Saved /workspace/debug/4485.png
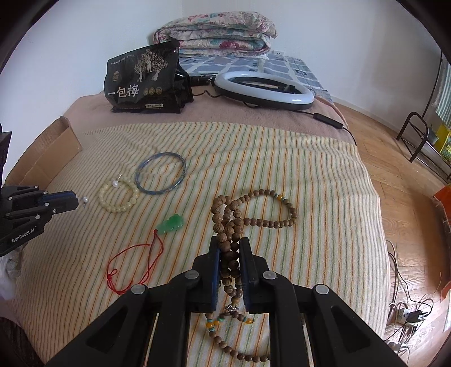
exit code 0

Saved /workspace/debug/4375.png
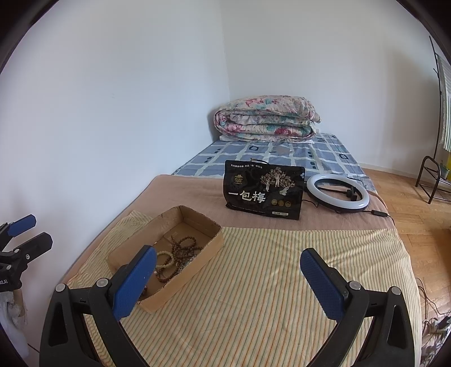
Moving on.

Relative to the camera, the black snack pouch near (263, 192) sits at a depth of 489mm.
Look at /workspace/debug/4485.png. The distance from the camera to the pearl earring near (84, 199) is 188mm.
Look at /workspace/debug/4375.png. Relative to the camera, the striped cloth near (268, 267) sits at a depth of 353mm.
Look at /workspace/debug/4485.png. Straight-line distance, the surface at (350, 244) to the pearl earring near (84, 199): 347mm.
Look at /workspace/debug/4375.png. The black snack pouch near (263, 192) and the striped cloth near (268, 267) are 217mm apart.
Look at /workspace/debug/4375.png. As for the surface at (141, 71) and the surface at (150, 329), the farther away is the surface at (141, 71).
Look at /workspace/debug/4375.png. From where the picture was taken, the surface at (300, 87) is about 1234mm away.
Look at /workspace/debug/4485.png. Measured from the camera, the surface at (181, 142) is 247mm away.
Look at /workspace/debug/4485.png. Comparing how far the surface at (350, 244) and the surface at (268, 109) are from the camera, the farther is the surface at (268, 109).
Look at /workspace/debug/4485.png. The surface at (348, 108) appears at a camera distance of 1169mm.
